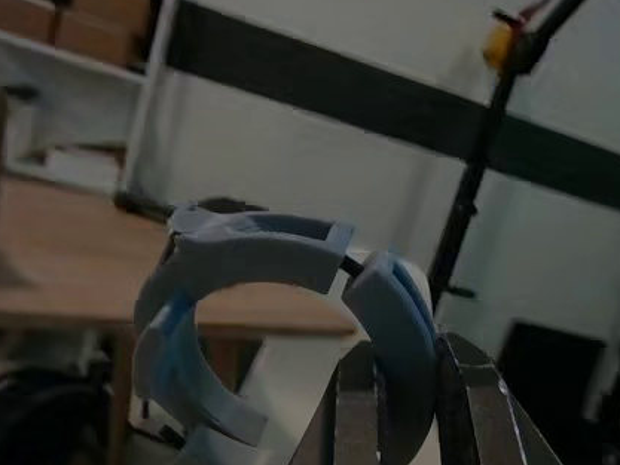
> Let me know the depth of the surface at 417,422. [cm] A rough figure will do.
10 cm
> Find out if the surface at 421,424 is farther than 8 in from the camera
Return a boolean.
false
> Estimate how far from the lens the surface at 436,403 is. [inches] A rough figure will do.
4 in
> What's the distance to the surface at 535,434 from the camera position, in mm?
76 mm
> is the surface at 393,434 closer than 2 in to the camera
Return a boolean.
false
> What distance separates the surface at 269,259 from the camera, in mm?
102 mm
